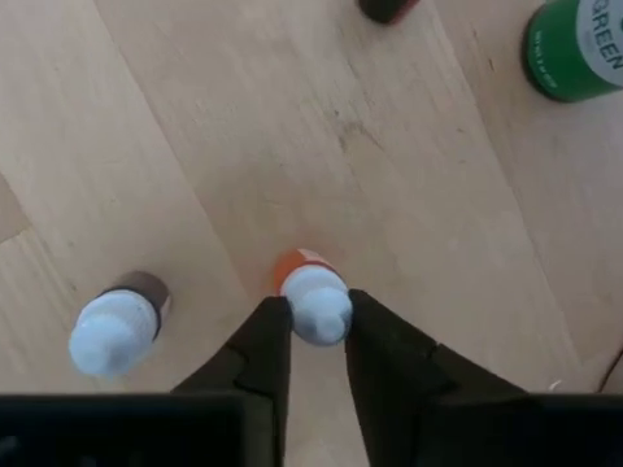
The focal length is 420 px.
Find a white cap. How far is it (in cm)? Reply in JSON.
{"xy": [113, 332], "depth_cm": 8.7}
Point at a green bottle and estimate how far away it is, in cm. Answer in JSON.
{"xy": [604, 44], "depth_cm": 11.0}
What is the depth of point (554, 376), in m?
0.144
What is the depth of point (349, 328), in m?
0.094
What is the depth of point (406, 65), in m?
0.130
